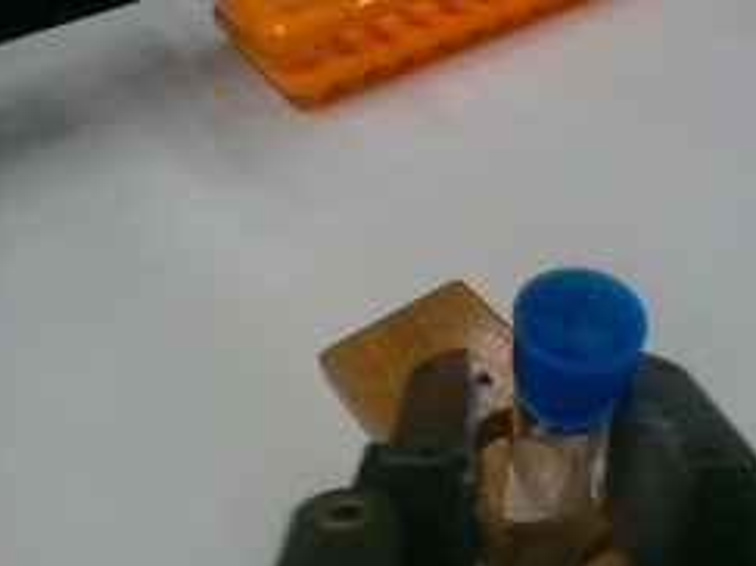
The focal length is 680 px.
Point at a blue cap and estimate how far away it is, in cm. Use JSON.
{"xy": [580, 312], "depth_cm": 7.4}
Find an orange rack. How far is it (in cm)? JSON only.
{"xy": [322, 45], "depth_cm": 35.2}
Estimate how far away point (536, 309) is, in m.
0.07
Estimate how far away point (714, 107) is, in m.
0.33
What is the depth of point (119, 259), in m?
0.30
